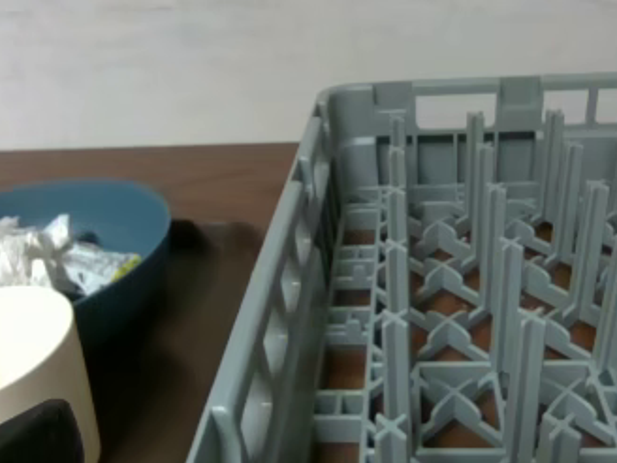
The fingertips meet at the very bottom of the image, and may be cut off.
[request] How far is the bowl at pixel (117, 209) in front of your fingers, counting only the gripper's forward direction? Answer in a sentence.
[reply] The forward offset of the bowl at pixel (117, 209) from the gripper's fingertips along the tool axis is 33.1 cm.
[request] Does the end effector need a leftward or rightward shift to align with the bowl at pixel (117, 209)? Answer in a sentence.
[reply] In the photo, the bowl at pixel (117, 209) is found to the left of the gripper.
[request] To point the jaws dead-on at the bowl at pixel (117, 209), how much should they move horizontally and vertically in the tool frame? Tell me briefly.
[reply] The gripper should go 18.3 cm left and 9.9 cm down.
